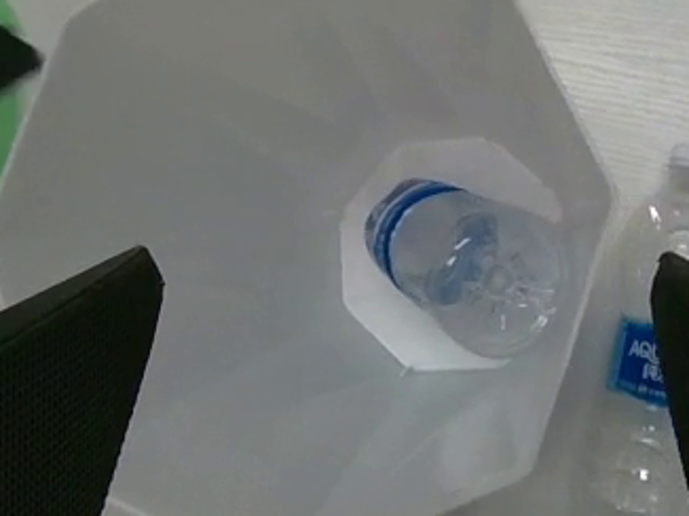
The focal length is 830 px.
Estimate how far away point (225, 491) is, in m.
0.293
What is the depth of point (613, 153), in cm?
52.8
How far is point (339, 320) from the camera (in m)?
0.520
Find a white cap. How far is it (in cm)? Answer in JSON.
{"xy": [687, 157], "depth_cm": 51.2}
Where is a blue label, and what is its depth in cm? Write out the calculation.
Pixel: (637, 373)
Endpoints: (638, 322), (638, 398)
Size in pixels = 398 - 322 = 76 px
Physical size ≈ 4.1 cm
Depth = focal length × physical size / size in pixels = 830 × 4.1 / 76 = 44.8 cm
